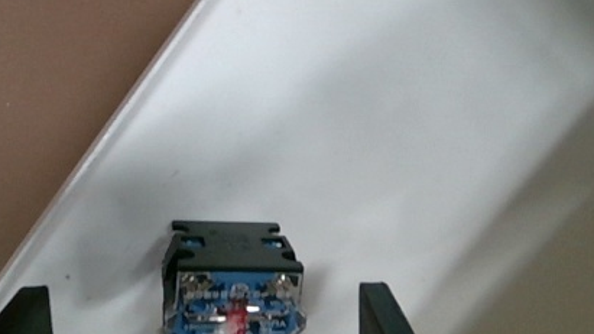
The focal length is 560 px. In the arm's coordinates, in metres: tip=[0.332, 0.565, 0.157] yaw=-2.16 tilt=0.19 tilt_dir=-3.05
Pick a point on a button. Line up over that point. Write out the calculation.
Button: at (230, 301)
Spot straight below the gripper: (205, 297)
Gap right in the picture ≈ 0.006 m
Gap up in the picture ≈ 0.010 m
Picture right, in the arm's axes = (cos(yaw), sin(yaw)) = (cos(-2.16), sin(-2.16)) = (-0.556, -0.831)
Picture up, in the arm's axes = (-sin(yaw), cos(yaw)) = (0.831, -0.556)
Move = gap right * picture right + gap up * picture up = 0.006 * (-0.556, -0.831) + 0.010 * (0.831, -0.556) = (0.005, -0.011) m
Goal = tip + move = (0.332, 0.565) + (0.005, -0.011) = (0.337, 0.554) m
Length of the move = sqrt(0.005^2 + (-0.011)^2) = 0.012 m
Already lined up (within 0.02 m)? 0.012 < 0.02, so yes
